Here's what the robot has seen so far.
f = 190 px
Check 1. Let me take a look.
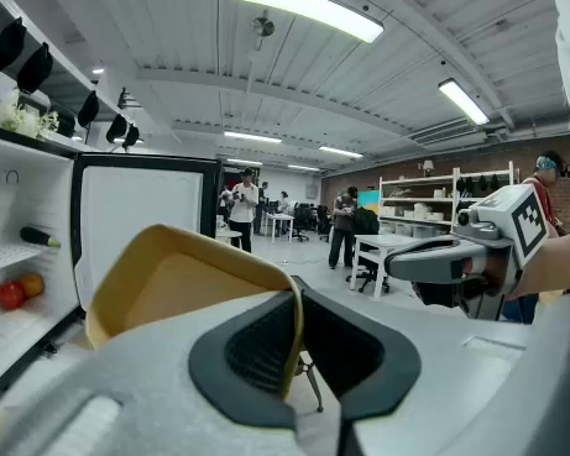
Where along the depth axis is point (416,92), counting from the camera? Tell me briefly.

Looks like 6.3 ft.

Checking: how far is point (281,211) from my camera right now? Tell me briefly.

Estimated at 15.6 ft.

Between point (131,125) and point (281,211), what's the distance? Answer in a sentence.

My estimate is 12.1 ft.

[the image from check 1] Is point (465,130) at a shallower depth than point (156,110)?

Yes.

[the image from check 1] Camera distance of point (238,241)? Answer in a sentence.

Its depth is about 9.7 ft.

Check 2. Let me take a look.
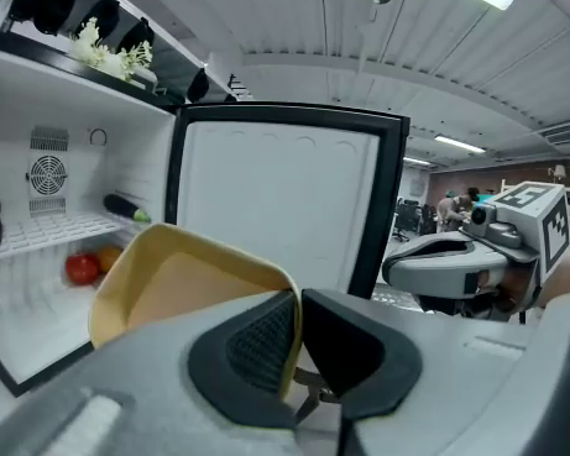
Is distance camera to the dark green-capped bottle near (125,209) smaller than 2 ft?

Yes.

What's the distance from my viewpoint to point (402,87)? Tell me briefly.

6.9 ft.

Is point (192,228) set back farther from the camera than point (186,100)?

No.

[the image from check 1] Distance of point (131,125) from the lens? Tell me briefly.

4.8 ft, roughly.

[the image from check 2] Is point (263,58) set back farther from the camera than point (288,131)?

Yes.

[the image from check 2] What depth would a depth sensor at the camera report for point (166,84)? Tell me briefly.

Somewhere near 3.2 ft.

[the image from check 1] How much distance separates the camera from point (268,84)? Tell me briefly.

7.7 ft from the camera.

